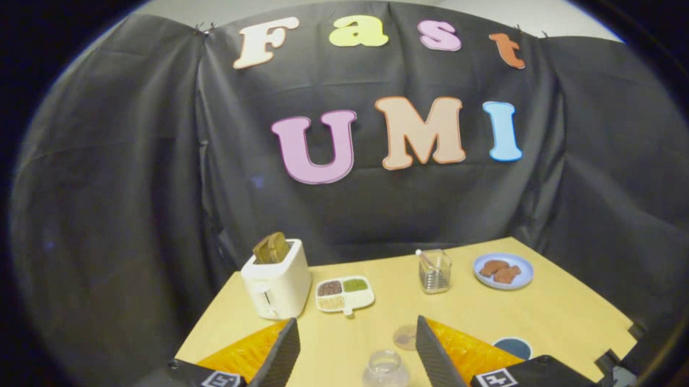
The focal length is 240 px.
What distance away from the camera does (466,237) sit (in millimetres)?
910

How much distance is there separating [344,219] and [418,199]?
30.2cm

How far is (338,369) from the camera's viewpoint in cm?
32.6

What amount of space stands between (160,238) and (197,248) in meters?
0.17

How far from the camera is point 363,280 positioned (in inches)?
24.98

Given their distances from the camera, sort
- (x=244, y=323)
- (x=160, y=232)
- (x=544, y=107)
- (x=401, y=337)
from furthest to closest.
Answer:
(x=544, y=107) > (x=160, y=232) > (x=244, y=323) > (x=401, y=337)

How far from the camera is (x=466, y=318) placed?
42.4 centimetres

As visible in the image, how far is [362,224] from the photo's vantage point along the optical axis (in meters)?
0.91

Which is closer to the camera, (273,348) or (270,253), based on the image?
(273,348)

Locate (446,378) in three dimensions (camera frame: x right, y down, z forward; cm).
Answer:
(4.3, 8.9, 6.5)

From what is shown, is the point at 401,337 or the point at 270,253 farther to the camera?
the point at 270,253

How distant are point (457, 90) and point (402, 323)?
0.98m

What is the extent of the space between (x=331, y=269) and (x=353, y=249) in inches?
7.62

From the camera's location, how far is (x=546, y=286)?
1.471 feet

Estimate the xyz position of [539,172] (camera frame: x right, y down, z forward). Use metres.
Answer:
(0.904, -0.163, 0.853)

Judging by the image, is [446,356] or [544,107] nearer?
[446,356]

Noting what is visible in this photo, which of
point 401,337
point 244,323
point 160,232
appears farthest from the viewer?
point 160,232

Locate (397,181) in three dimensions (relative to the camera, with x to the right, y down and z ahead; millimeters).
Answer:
(199, -54, 888)

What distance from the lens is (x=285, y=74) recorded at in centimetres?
82.4

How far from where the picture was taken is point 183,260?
0.71 meters

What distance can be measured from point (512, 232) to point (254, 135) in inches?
47.24

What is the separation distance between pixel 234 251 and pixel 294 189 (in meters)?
0.39

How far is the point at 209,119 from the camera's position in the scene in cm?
83.5
